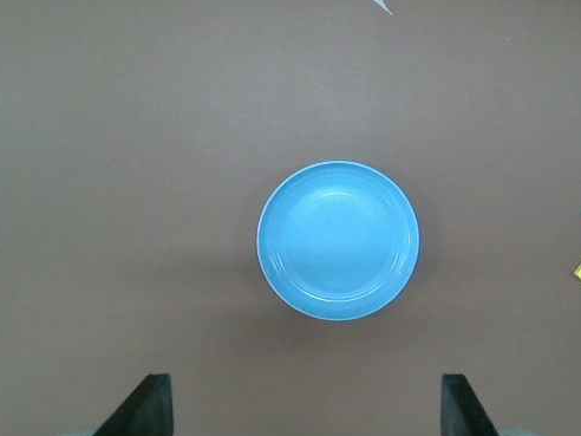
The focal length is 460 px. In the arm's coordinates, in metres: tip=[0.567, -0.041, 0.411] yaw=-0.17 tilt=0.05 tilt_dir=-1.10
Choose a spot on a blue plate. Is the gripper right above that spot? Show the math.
Blue plate: at (339, 239)
Where the gripper would land: (318, 218)
Offset right in the image ≈ 0.026 m
Offset up in the image ≈ -0.027 m
Image right, in the arm's axes = (cos(yaw), sin(yaw)) = (cos(-0.17), sin(-0.17)) = (0.986, -0.169)
Image up, in the arm's axes = (-sin(yaw), cos(yaw)) = (0.169, 0.986)
Move = offset right × image right + offset up × image up = 0.026 × (0.986, -0.169) + (-0.027) × (0.169, 0.986) = (0.021, -0.031) m
Goal = tip + move = (0.567, -0.041) + (0.021, -0.031) = (0.588, -0.072) m
Distance to move = √(0.021² + (-0.031)²) = 0.037 m
Lined up (within 0.02 m)? 0.037 ≥ 0.02, so no
